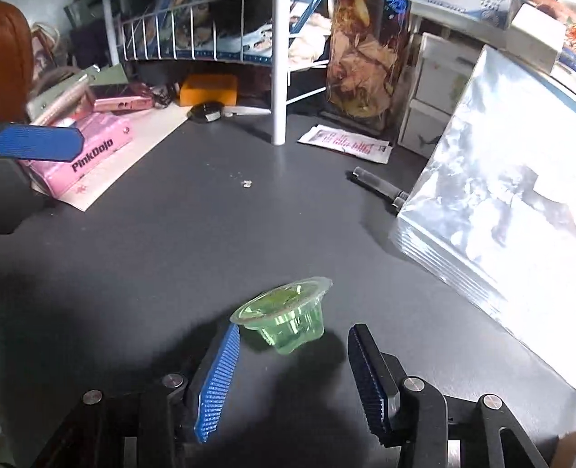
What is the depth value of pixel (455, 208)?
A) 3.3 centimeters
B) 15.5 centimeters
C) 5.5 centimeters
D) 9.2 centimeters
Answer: B
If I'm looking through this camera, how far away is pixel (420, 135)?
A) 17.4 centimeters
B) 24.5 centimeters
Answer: B
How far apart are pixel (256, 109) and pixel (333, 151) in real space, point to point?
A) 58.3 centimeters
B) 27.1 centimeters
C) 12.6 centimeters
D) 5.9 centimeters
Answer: C
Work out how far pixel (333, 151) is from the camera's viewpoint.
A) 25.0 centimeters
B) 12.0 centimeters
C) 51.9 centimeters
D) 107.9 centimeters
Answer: A
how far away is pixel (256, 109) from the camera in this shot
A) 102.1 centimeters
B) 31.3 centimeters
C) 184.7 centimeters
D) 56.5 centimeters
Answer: B
